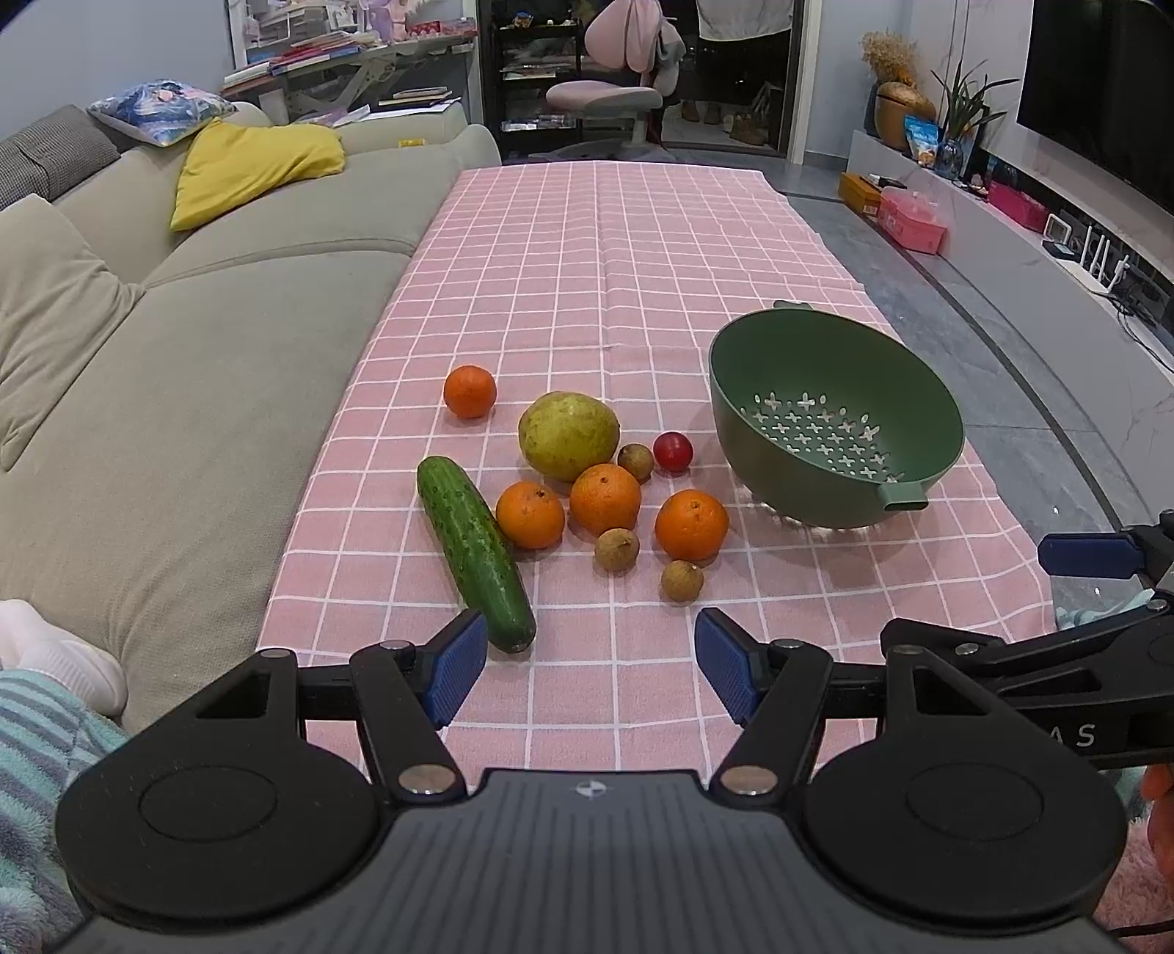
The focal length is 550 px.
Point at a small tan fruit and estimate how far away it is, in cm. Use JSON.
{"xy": [617, 548], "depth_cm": 32.9}
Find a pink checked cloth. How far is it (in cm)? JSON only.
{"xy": [596, 279], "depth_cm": 60.2}
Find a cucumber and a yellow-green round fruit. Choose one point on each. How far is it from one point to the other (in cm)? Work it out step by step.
Cucumber: at (475, 544), depth ≈ 31.4 cm
Yellow-green round fruit: at (569, 432), depth ≈ 35.4 cm
Offset across the image ≈ 8.7 cm
Depth offset = 35.4 - 31.4 = 4.0 cm
Total distance = √(offset across the image² + depth offset²) = √(8.7² + 4.0²) = 9.6 cm
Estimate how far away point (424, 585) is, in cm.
33.7
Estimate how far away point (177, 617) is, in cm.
31.9
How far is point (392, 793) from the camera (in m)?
0.058
